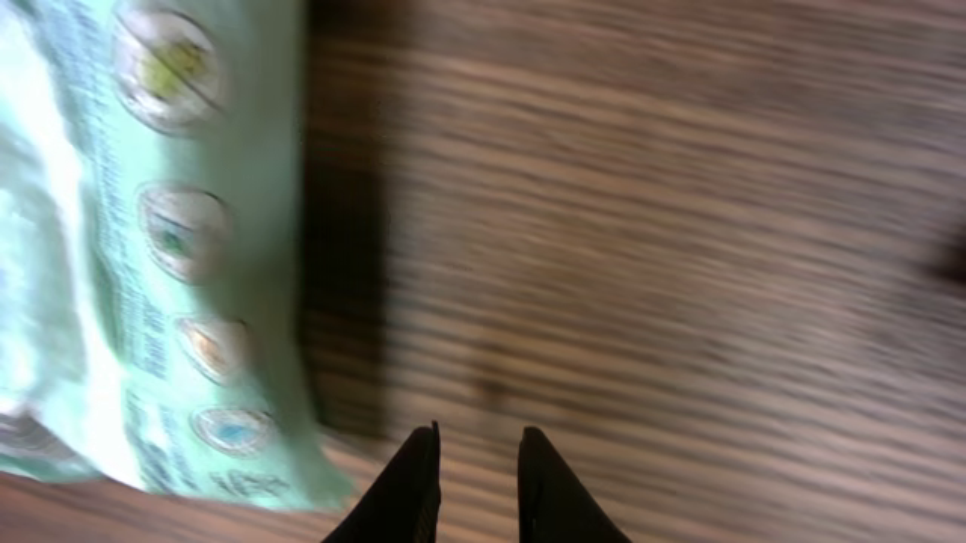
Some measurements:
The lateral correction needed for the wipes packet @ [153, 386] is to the left.
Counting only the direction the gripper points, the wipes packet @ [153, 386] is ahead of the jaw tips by 0.8 cm.
